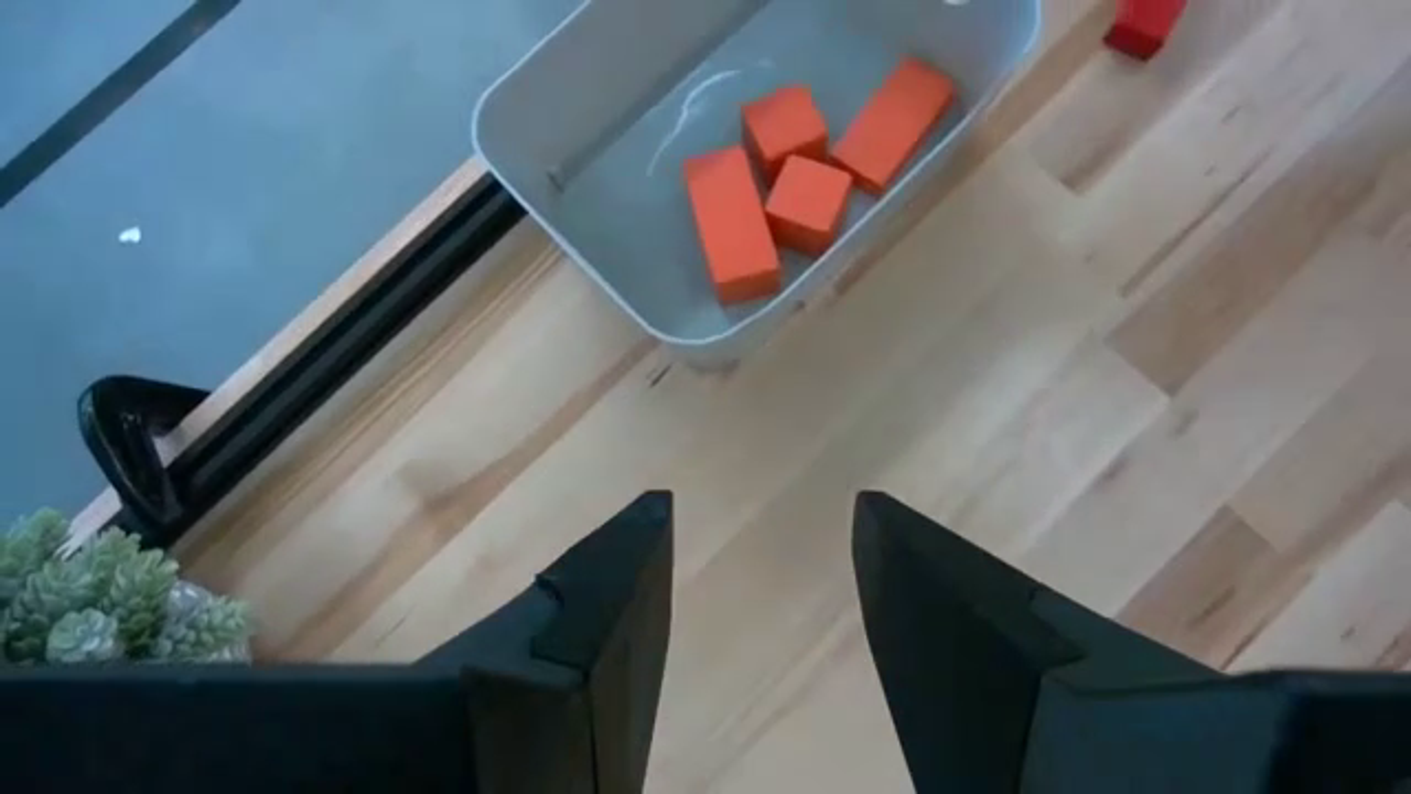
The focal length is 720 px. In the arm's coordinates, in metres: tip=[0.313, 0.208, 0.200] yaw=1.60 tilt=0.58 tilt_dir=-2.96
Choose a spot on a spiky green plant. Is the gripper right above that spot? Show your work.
Spiky green plant: at (89, 596)
Spot straight below the gripper: (785, 550)
Gap right in the image ~ -0.241 m
Gap up in the image ~ -0.015 m
Image right, in the arm's axes = (cos(yaw), sin(yaw)) = (cos(1.60), sin(1.60)) = (-0.029, 1.000)
Image up, in the arm's axes = (-sin(yaw), cos(yaw)) = (-1.000, -0.029)
Move = gap right * image right + gap up * image up = -0.241 * (-0.029, 1.000) + (-0.015) * (-1.000, -0.029) = (0.022, -0.241) m
Goal = tip + move = (0.313, 0.208) + (0.022, -0.241) = (0.335, -0.033) m
Distance to move = sqrt(0.022**2 + (-0.241)**2) = 0.242 m
Lined up (within 0.02 m)? 0.242 >= 0.02, so no
